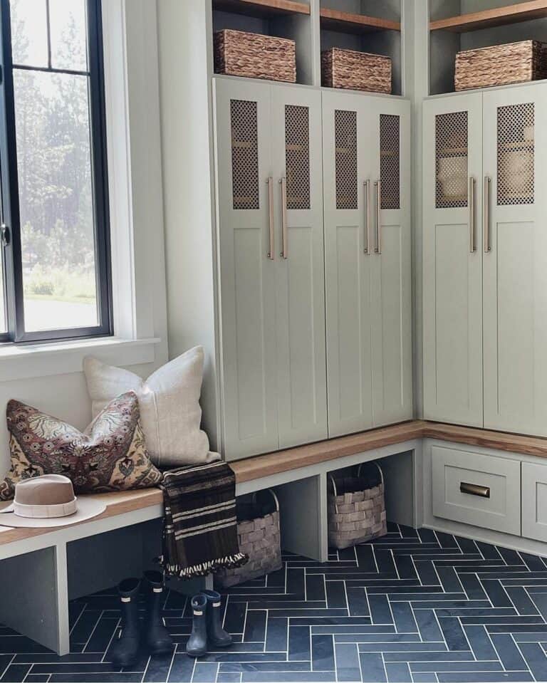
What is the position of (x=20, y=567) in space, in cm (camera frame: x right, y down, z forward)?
(-99, 88, 362)

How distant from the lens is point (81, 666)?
3375mm

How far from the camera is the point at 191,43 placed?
3.99 metres

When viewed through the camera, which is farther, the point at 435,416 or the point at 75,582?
the point at 435,416

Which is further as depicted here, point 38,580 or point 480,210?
point 480,210

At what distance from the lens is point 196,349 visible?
157 inches

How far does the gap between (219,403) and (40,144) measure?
1.33 m

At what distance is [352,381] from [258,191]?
42.7 inches

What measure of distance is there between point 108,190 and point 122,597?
68.6 inches

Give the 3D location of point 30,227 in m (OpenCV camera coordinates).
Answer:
(-1.01, -0.47, 3.88)

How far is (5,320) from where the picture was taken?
12.5 feet

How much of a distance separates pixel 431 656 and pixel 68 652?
4.41ft

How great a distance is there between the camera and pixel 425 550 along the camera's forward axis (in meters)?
4.50

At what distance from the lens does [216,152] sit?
3.97m

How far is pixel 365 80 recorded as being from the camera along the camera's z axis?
181 inches

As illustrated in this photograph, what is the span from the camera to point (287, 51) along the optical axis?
423 cm

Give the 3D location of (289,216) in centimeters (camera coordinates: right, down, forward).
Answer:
(7, -57, 427)

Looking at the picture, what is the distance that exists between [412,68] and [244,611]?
2.82 m

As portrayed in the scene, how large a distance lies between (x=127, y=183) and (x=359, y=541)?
2043 millimetres

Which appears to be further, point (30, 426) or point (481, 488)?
point (481, 488)

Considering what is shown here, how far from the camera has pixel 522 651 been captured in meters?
3.41
